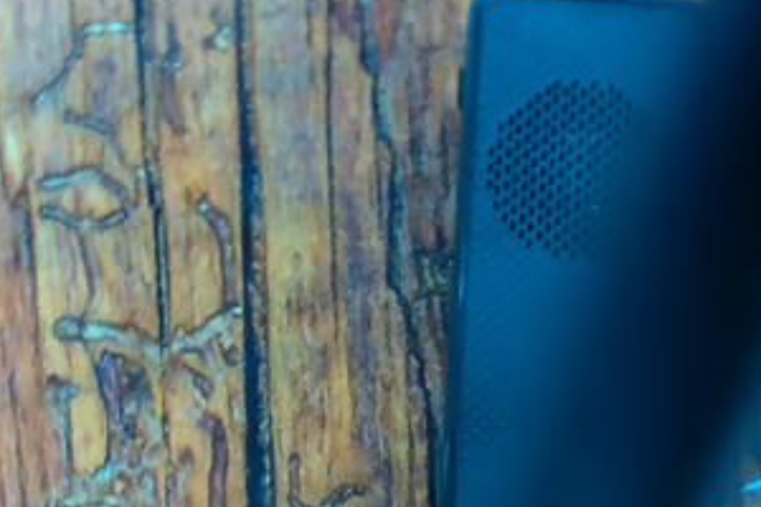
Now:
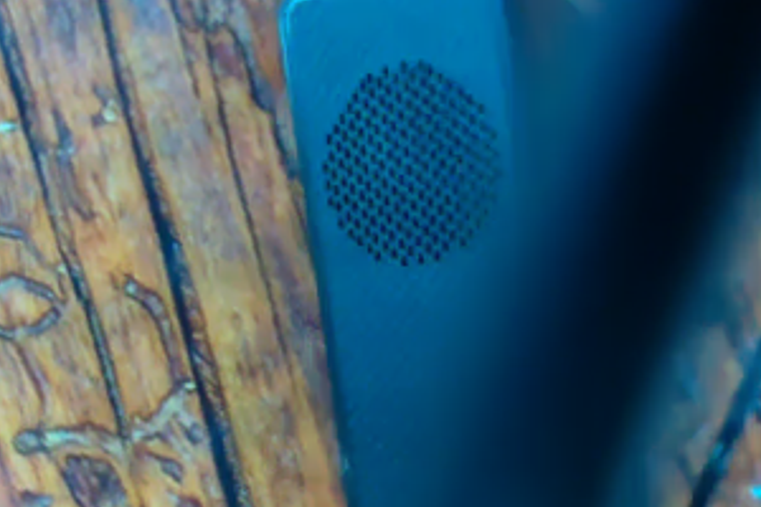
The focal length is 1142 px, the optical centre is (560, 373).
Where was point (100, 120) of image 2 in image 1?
[211, 44]
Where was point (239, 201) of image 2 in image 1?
[325, 150]
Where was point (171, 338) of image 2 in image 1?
[230, 262]
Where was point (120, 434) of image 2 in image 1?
[160, 341]
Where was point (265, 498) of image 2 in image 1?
[285, 430]
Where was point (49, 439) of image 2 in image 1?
[89, 331]
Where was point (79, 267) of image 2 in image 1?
[158, 175]
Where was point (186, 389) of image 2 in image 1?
[234, 312]
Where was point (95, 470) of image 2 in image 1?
[127, 370]
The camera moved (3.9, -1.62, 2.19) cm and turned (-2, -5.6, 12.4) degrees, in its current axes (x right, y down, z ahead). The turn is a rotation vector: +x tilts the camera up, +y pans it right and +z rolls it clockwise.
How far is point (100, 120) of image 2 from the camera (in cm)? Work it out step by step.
Same point in image 1: (211, 44)
Lens distortion: small
Without the rotation = (211, 44) rotated by (2, 5.6, -12.4) degrees = (261, 80)
Disparity in x = 261 − 100 = 161 px
Pixels from centre = 261 − 560 = -299 px
Depth = (focal length × move right − pixels from centre × move ahead) ÷ disparity = (1142 × 3.9 − (-299) × 2.19) ÷ 161 = (4453.8 − (-654.81)) ÷ 161 = 5108.61 ÷ 161 = 31.7 cm
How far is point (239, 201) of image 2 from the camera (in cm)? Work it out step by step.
Same point in image 1: (325, 150)
Lens distortion: small
Without the rotation = (325, 150) rotated by (2, 5.6, -12.4) degrees = (391, 156)
Disparity in x = 391 − 239 = 152 px
Pixels from centre = 391 − 560 = -169 px
Depth = (focal length × move right − pixels from centre × move ahead) ÷ disparity = (1142 × 3.9 − (-169) × 2.19) ÷ 152 = (4453.8 − (-370.11)) ÷ 152 = 4823.91 ÷ 152 = 31.7 cm
